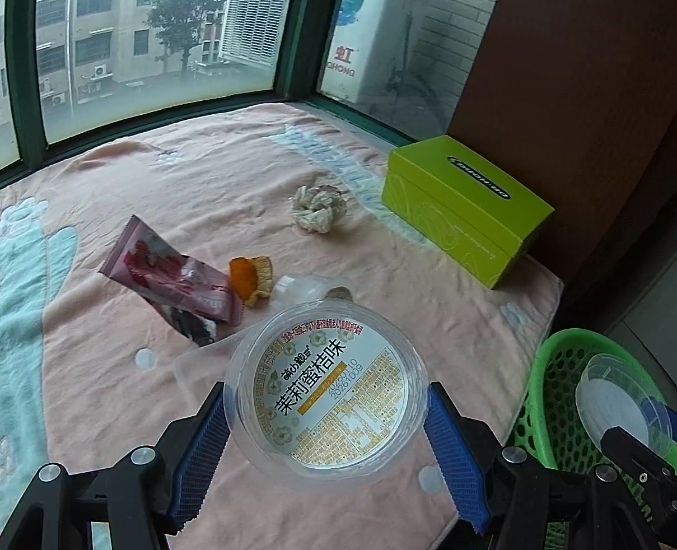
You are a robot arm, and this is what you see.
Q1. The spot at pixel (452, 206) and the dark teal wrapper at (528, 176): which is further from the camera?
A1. Not in this picture

Q2. Point to a crumpled tissue, then give the depth in cm.
A2. (318, 208), 39.4 centimeters

Q3. How far is the spot at pixel (580, 271) away from the cup at (327, 396)?
A3. 52.5 centimeters

Q4. Using depth, how far is the green box at (461, 211) from the spot at pixel (285, 273)?
A4. 22.0 centimeters

Q5. Depth reading at the orange peel?
A5. 30.3 centimeters

